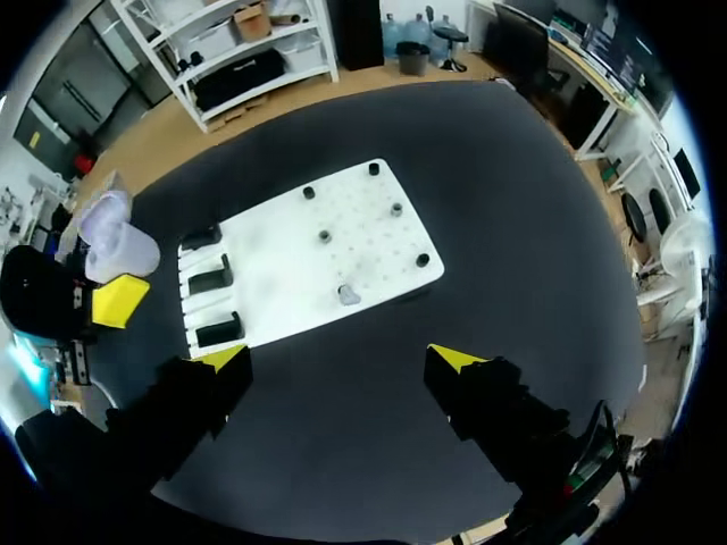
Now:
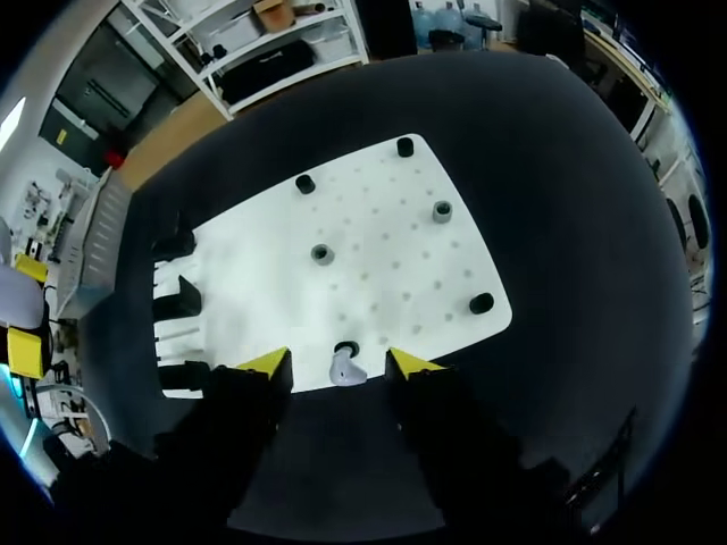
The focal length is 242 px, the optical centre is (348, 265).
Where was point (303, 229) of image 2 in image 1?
[310, 222]
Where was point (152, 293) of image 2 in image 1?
[178, 277]
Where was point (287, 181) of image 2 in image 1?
[294, 190]
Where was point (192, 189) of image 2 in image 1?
[207, 193]
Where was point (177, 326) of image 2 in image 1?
[211, 297]
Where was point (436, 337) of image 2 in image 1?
[397, 283]
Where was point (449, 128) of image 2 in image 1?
[403, 153]
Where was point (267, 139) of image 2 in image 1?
[271, 157]
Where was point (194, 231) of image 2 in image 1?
[220, 224]
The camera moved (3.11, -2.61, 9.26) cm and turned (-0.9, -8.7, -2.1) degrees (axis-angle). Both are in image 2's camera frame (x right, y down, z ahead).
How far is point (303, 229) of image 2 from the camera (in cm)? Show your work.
Same point in image 1: (310, 222)
Lens distortion: small
Without the rotation = (310, 222) rotated by (0.9, 8.7, 2.1) degrees = (349, 218)
Parallax in x = 349 - 303 = 46 px
Pixels from centre = 349 - 348 = 1 px
Depth = (focal length × move right - pixels from centre × move ahead) / parallax = (242 × 3.11 - 1 × 9.26) / 46 = (752.62 - 9.26) / 46 = 743.36 / 46 = 16.2 cm
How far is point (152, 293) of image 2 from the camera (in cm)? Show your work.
Same point in image 1: (178, 277)
Lens distortion: too large to triangulate
Estimated depth ≈ 20.5 cm
